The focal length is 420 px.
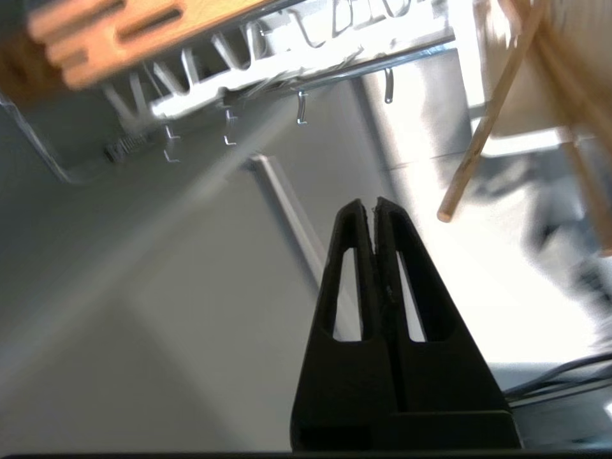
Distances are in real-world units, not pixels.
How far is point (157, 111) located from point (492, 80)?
314mm

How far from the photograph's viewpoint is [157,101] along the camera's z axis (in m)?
0.404

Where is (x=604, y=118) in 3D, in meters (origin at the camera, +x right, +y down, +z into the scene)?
(0.142, -0.053, 0.187)

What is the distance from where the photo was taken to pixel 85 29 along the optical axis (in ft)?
0.972

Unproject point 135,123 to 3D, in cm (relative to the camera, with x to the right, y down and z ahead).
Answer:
(-17.1, -10.7, 43.1)

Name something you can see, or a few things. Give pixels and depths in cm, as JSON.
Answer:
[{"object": "chopsticks", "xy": [490, 120], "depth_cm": 21.3}]

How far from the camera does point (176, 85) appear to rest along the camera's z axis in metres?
0.383

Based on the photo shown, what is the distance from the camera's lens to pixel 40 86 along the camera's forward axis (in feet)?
1.133

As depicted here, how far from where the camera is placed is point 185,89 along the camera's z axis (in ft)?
1.257

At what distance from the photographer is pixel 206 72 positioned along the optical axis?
0.363m

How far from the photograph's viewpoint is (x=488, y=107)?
217 millimetres

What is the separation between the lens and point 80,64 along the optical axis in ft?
1.041
